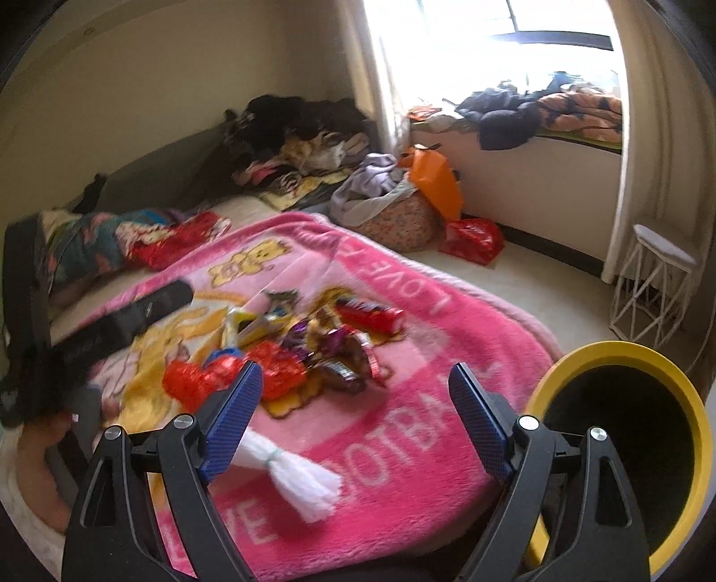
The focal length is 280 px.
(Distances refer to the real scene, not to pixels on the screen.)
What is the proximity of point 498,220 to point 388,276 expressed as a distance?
135.5cm

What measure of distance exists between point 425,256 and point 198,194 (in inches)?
67.67

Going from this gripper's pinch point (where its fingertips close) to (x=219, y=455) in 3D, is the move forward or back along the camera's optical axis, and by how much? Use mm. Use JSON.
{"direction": "back", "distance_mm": 57}

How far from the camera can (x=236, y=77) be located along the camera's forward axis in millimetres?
1682

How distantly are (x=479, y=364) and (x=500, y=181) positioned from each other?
142.1 cm

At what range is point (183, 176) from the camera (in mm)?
1693

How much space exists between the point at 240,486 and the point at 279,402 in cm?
10.6

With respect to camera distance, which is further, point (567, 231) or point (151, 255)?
point (567, 231)

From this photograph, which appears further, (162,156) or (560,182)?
(162,156)

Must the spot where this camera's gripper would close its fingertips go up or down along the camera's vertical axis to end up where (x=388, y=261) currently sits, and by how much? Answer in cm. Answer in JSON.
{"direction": "up", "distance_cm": 9.4}

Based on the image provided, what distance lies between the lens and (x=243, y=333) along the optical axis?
358 mm

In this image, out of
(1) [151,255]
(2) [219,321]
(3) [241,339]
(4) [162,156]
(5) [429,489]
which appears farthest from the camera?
(4) [162,156]

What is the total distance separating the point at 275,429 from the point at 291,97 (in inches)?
74.53

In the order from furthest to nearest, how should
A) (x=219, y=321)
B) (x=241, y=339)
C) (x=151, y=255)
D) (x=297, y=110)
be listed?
(x=297, y=110)
(x=151, y=255)
(x=219, y=321)
(x=241, y=339)

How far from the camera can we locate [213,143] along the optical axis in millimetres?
1733

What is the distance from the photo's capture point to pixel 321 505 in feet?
0.504

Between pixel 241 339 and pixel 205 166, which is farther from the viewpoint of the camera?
pixel 205 166

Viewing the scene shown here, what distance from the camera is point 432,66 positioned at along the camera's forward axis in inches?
62.40

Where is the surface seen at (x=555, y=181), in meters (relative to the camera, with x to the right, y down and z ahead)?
(0.991, -0.564, 1.018)

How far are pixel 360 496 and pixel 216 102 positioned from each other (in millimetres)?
2647

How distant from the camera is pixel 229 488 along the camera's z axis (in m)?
0.190

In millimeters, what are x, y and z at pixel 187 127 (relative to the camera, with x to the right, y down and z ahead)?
(-1418, -1398, 1666)

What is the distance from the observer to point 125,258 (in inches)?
37.50

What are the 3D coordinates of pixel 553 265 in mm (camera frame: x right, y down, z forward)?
(1051, -155, 1186)

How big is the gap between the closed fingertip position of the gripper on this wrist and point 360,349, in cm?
16.4

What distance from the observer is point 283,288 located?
1.481 feet

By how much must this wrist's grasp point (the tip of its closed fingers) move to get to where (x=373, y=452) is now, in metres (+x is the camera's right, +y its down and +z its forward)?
(0.014, 0.103, 0.085)
